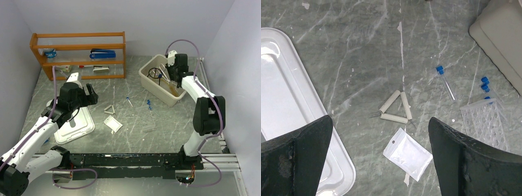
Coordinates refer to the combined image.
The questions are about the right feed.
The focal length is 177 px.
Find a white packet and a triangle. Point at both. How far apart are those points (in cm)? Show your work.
White packet: at (407, 154), depth ≈ 33.8 cm
Triangle: at (393, 118), depth ≈ 33.0 cm
Difference in the image plane ≈ 7.4 cm
Depth difference = 33.8 − 33.0 = 0.8 cm
Distance = √(difference in the image plane² + depth difference²) = √(7.4² + 0.8²) = 7.4 cm
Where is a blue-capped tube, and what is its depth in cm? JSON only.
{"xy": [446, 83], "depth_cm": 38.8}
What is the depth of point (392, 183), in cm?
32.6
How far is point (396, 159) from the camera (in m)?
0.330
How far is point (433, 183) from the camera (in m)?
0.355
